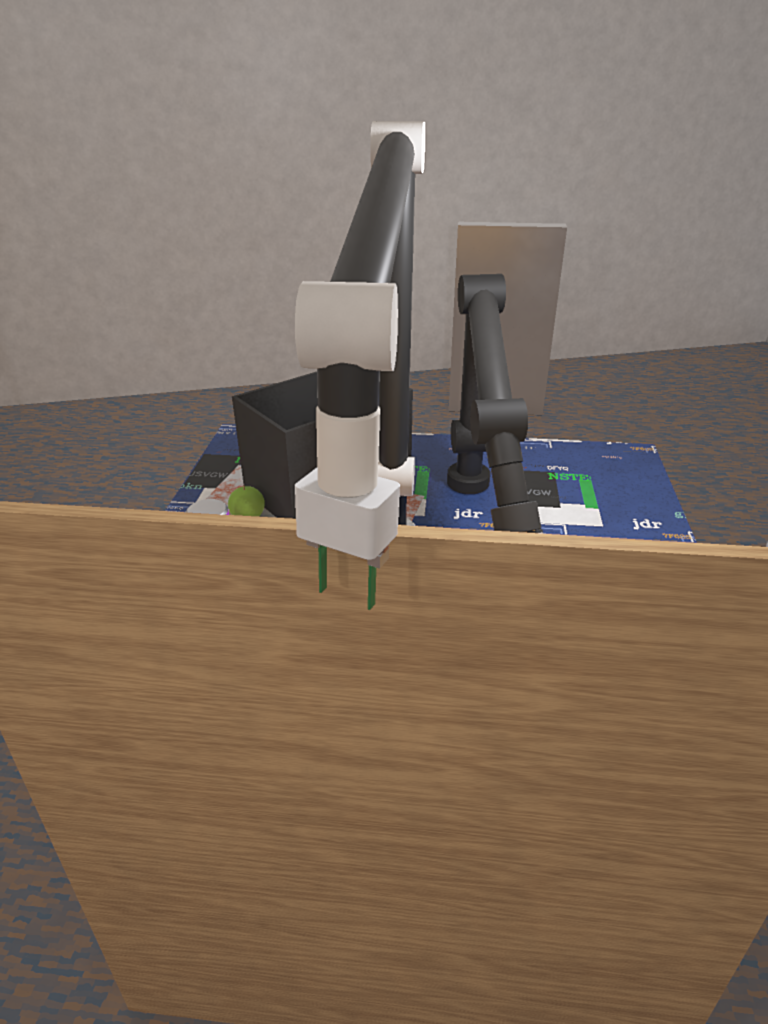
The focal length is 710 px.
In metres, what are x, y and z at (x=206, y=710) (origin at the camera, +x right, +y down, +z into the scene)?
(-0.226, 0.253, 0.904)

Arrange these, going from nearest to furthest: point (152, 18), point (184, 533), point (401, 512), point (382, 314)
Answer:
1. point (382, 314)
2. point (184, 533)
3. point (401, 512)
4. point (152, 18)

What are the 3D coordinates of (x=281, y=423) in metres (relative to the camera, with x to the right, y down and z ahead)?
(-0.216, -0.187, 1.500)

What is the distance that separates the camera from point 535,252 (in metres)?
3.291

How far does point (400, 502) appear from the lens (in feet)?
4.234

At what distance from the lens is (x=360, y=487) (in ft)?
2.090

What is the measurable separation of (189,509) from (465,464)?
57.2 centimetres

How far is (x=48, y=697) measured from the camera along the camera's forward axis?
924 mm

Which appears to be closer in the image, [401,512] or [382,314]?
[382,314]

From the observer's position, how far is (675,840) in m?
0.945

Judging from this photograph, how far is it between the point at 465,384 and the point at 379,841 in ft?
2.740

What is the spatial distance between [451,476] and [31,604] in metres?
0.896

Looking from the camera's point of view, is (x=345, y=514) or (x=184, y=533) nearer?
(x=345, y=514)

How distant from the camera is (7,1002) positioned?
1.470 metres

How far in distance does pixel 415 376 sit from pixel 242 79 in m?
1.719

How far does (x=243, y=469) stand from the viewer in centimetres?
148.7

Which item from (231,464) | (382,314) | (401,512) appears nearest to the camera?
(382,314)

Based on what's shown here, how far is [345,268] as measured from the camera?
24.47 inches

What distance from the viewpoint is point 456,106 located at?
351.5 cm

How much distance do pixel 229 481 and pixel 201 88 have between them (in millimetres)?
2583

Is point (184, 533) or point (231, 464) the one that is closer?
point (184, 533)

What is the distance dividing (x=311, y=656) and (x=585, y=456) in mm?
1029

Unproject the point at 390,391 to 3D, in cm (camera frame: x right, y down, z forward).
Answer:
(1.1, -20.2, 119.2)
